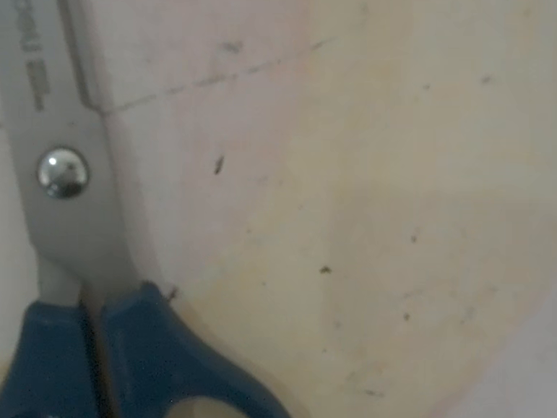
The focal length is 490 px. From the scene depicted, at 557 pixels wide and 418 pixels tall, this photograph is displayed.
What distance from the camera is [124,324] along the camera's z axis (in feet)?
0.250

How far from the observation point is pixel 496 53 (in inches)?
3.57

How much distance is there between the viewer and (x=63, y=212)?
0.074m

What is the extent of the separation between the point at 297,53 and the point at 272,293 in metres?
0.039

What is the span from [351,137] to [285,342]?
37 mm

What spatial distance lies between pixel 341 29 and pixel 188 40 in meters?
0.025

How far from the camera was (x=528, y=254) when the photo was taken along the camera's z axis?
101 millimetres

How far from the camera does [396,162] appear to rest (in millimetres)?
90

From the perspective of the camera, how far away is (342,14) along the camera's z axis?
3.24 inches

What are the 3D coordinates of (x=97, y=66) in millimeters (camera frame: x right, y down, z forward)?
(-29, -21, 73)

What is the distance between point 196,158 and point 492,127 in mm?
52

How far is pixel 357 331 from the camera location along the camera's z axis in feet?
0.312

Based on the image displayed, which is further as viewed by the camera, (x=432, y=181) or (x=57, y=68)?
(x=432, y=181)

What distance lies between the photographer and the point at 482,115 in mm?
93

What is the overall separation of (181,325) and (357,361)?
0.036 m

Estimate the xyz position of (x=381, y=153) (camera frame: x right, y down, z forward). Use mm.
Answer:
(17, -9, 89)

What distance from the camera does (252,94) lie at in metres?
0.081

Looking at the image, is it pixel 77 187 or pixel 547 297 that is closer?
pixel 77 187

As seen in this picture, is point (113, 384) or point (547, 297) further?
point (547, 297)

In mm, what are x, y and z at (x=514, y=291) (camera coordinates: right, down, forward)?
(44, 15, 102)
